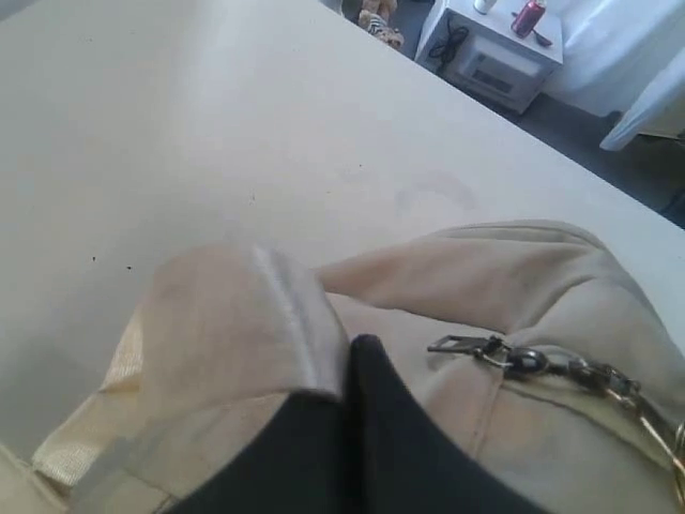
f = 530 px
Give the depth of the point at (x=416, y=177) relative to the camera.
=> 50.0cm
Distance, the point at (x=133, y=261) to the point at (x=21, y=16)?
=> 27.7cm
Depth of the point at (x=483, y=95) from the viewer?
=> 207.8cm
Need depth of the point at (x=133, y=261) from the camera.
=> 36.7cm
